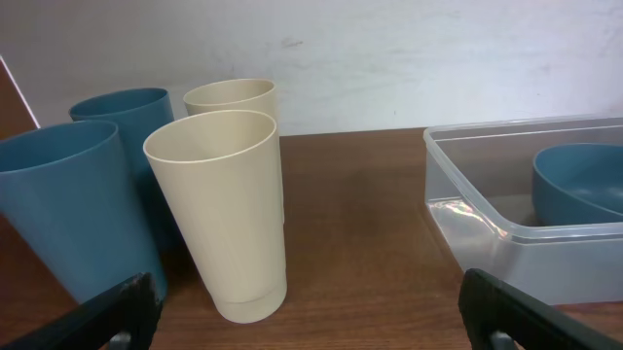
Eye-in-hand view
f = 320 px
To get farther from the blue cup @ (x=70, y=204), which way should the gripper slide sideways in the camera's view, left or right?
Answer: right
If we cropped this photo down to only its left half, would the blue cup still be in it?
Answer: yes
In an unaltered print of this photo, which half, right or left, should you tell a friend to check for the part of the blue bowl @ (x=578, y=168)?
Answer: right
